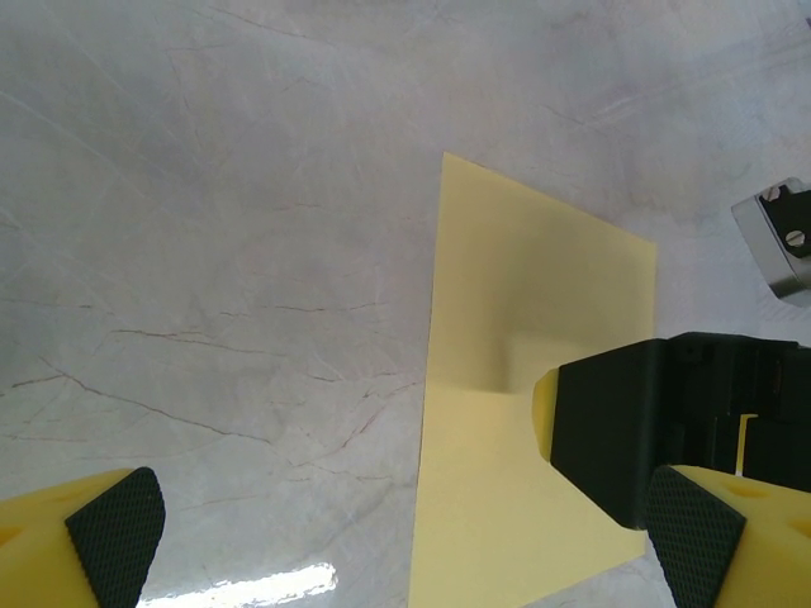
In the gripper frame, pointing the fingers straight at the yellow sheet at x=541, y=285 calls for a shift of 7.0 cm right and 2.6 cm down.
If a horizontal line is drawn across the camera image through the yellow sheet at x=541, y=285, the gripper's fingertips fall below it.
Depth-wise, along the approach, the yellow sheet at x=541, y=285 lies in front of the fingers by 15.7 cm.
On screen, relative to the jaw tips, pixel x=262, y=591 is lower.
